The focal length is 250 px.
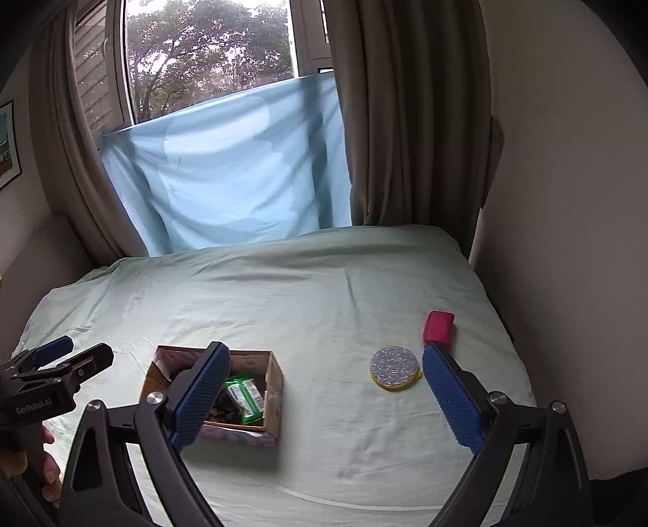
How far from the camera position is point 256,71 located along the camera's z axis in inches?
29.29

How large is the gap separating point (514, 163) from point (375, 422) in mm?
855

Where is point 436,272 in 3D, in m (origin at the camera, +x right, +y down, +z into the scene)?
(0.356, -0.011, 0.740)

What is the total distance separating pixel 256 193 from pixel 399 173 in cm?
64.1

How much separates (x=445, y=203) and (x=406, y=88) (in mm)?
481

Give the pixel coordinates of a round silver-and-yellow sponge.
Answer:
(394, 367)

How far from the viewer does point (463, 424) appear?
0.070 metres

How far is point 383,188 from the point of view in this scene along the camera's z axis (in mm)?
827

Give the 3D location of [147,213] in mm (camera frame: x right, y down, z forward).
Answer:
(-973, -343, 1087)

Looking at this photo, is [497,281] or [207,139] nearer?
[497,281]

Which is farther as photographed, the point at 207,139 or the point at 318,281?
the point at 207,139

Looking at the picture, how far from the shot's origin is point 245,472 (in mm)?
371

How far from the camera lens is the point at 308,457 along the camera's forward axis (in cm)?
39.7

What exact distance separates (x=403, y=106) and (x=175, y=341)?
3.301ft

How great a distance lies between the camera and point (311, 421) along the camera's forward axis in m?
0.457

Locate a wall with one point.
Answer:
[567,203]

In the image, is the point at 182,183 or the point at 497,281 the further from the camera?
the point at 182,183

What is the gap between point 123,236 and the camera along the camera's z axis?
3.309 ft

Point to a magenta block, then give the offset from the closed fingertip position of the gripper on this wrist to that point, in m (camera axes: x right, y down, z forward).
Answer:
(438, 326), offset (0.275, 0.086, 0.421)

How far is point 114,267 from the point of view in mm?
951
